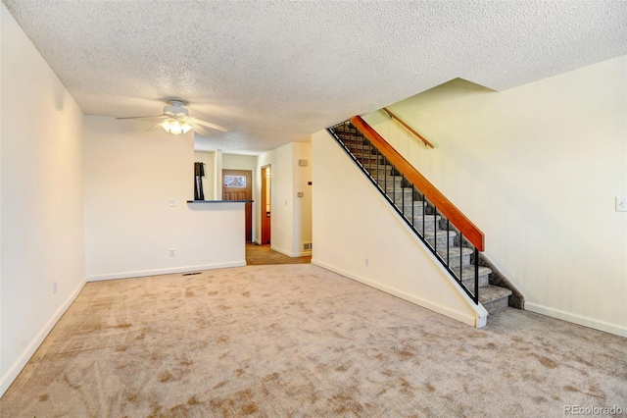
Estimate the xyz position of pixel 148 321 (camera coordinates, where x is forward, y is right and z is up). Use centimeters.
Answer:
(284, -154, -104)

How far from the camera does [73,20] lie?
198 cm

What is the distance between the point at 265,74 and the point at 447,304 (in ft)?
9.21

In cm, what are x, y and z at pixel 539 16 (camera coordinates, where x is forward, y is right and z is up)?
(194, 143, 122)

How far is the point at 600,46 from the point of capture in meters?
2.33

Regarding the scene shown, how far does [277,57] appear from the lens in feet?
8.13

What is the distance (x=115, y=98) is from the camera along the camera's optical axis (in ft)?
11.4

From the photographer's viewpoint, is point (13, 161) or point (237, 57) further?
point (237, 57)

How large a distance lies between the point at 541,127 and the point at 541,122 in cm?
5

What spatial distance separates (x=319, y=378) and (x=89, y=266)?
12.8ft

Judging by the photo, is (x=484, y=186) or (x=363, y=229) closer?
(x=484, y=186)

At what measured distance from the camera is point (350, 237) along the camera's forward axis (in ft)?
14.8

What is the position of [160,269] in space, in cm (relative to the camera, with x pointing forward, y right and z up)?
(464, -233, -92)

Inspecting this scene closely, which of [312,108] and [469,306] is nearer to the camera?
[469,306]

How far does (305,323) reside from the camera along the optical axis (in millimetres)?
2795

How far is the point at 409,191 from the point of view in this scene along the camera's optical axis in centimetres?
440

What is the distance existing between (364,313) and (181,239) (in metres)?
3.17

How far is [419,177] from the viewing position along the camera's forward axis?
3154 mm

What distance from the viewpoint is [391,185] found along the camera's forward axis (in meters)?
4.41

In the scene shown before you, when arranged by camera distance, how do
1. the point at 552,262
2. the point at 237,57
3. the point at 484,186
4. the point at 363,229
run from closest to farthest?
the point at 237,57 → the point at 552,262 → the point at 484,186 → the point at 363,229

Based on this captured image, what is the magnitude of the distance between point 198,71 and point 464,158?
121 inches

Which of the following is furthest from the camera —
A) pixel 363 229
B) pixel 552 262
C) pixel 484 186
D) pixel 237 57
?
pixel 363 229

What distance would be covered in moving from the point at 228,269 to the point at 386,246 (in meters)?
2.63
